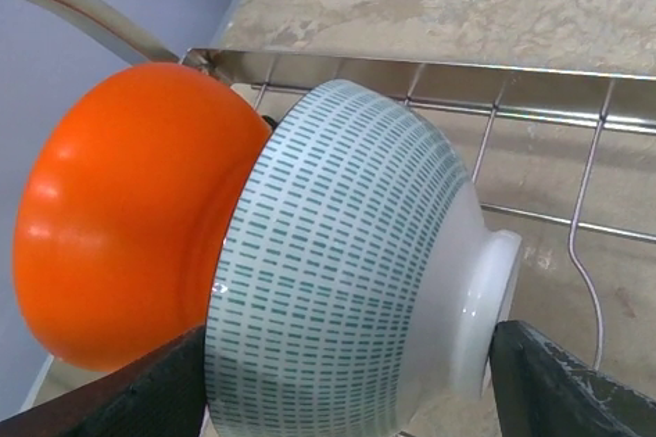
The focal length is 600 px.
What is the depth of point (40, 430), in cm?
8.1
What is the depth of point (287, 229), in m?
0.13
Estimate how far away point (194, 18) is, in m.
0.41
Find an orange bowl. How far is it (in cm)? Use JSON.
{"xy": [153, 147], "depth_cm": 16.5}
